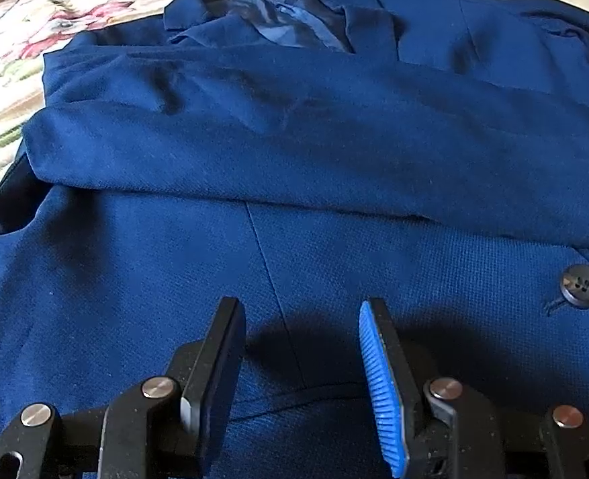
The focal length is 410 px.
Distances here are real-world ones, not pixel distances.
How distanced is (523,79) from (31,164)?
309 millimetres

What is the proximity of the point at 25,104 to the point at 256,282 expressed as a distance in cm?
28.1

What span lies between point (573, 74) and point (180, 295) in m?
0.300

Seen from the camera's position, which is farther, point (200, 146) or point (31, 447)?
point (200, 146)

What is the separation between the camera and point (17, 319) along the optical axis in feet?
0.404

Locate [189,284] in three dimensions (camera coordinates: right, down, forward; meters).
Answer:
(-0.037, 0.016, 0.141)

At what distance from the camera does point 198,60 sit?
0.240 m

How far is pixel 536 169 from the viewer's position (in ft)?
0.531

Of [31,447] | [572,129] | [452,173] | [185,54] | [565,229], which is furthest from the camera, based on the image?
[185,54]

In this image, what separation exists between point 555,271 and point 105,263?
0.169m

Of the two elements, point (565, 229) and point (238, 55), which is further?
point (238, 55)

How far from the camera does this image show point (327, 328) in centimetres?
12.7

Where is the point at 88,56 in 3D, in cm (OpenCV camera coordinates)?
(-15.5, -13.3, 26.1)

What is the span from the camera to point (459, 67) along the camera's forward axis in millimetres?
252

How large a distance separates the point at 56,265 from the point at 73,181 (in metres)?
0.050

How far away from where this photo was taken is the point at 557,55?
253 mm

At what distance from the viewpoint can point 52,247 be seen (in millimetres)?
147

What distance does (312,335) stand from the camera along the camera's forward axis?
12.6cm

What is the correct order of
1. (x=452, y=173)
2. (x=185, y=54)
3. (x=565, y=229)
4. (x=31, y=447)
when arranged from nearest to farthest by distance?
(x=31, y=447) → (x=565, y=229) → (x=452, y=173) → (x=185, y=54)

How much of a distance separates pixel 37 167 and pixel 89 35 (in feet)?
0.673

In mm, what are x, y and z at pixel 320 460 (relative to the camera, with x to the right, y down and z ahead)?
(6, 56, 94)

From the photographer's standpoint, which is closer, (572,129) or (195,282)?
(195,282)

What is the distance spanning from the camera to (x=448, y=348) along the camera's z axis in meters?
0.120
